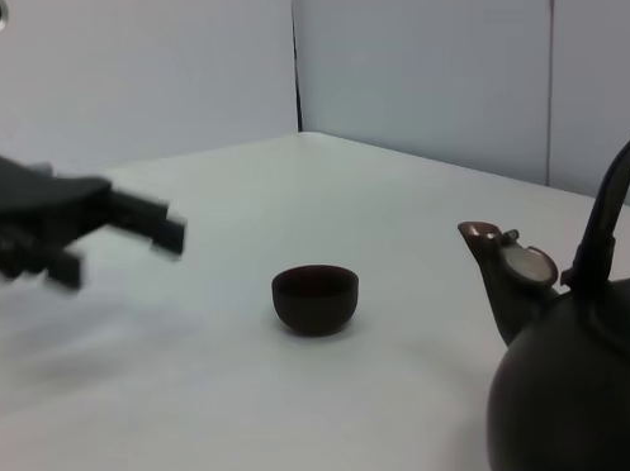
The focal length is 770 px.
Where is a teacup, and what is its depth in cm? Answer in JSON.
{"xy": [316, 299], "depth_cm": 42.4}
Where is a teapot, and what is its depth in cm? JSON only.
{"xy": [569, 422], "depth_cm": 21.6}
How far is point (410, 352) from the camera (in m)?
0.414
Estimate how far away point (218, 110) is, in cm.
95.3
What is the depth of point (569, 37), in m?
0.647
